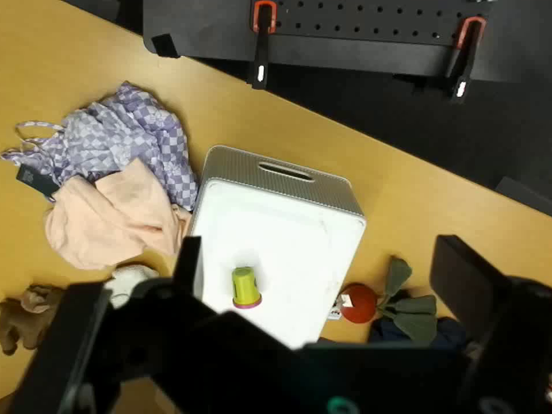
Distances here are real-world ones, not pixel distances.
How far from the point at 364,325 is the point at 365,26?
612 millimetres

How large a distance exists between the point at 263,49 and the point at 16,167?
518 millimetres

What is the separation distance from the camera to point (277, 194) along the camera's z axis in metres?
0.655

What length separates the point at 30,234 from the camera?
827 millimetres

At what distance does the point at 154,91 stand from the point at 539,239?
2.642 feet

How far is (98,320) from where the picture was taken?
97 mm

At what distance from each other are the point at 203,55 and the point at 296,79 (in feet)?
2.924

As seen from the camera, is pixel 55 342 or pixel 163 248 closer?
pixel 55 342

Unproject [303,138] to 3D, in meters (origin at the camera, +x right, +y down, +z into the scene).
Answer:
(0.049, -0.126, 0.785)

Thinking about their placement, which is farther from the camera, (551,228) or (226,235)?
(551,228)

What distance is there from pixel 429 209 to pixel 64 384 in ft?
2.781

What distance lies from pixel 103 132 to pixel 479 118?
1421 millimetres

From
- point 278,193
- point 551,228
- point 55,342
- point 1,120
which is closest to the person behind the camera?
point 55,342

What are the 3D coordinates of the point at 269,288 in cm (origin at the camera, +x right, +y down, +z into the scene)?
(-1.1, 13.9, 72.2)

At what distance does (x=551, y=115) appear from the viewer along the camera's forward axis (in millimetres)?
1640

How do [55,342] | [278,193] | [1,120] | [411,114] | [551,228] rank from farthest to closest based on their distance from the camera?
1. [411,114]
2. [551,228]
3. [1,120]
4. [278,193]
5. [55,342]

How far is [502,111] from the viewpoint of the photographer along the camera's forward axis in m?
1.627

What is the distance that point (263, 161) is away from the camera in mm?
764

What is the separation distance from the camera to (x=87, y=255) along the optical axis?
31.01 inches

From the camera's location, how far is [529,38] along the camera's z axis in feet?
2.380

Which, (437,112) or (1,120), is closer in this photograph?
(1,120)

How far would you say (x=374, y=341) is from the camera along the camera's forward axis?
3.107 feet

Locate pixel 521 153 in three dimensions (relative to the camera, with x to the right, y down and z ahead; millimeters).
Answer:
(935, -204, 1695)
